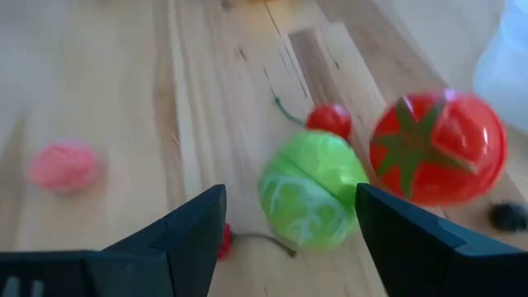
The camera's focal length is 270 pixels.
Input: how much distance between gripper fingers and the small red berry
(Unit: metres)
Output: 0.054 m
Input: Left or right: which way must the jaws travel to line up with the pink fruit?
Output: Left
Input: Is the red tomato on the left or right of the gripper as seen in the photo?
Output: Right
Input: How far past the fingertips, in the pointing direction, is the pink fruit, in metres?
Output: 0.030 m
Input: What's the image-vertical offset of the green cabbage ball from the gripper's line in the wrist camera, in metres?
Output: Up by 0.001 m
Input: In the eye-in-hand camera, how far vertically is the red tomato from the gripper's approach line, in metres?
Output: Up by 0.018 m
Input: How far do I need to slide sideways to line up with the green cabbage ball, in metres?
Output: Right by 0.009 m
